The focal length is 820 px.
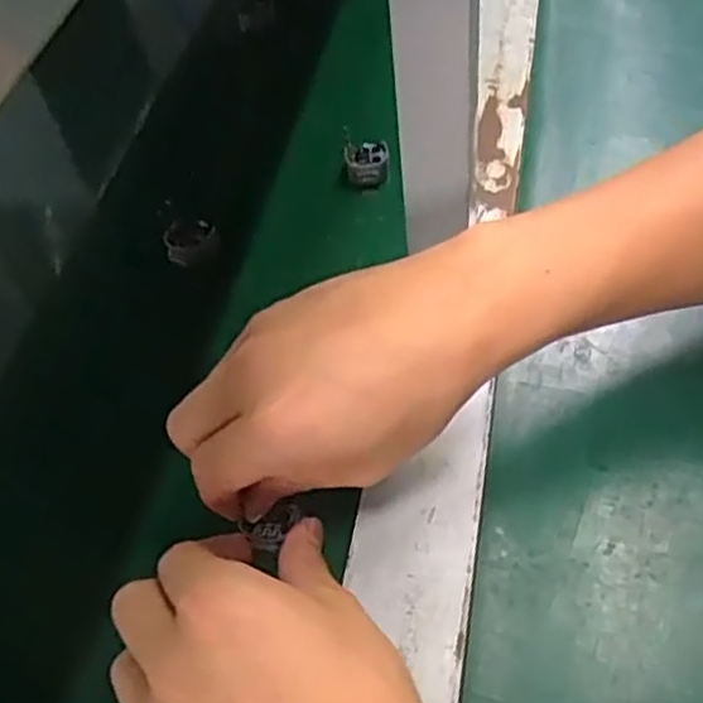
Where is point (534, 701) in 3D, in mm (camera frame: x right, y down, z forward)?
(64, 123, 282)

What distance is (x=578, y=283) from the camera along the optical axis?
0.276m

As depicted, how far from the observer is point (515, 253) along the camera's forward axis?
11.24 inches

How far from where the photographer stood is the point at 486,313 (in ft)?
0.915

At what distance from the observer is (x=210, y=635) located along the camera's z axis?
249 mm

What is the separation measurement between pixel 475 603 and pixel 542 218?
0.145 metres

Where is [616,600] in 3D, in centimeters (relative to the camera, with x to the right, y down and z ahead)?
(10.0, 9.4, 30.0)

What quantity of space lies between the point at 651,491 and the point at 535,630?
0.249 feet

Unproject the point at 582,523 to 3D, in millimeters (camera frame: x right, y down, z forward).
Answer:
(92, 69, 320)

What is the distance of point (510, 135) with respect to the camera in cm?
46.8

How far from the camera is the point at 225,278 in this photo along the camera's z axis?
0.450 metres

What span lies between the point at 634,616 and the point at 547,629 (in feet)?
0.108

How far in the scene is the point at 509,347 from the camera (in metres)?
0.279

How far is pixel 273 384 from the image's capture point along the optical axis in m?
0.269

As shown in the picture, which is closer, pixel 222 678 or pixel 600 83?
pixel 222 678

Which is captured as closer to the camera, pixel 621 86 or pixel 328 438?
pixel 328 438

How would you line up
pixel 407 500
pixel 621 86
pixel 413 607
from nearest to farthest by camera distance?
1. pixel 413 607
2. pixel 407 500
3. pixel 621 86

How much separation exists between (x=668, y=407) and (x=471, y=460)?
89mm

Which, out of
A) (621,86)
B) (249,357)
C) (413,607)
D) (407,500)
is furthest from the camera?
(621,86)

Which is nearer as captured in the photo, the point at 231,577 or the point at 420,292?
the point at 231,577

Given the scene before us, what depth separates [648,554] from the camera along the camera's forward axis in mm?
309

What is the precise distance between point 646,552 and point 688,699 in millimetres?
55
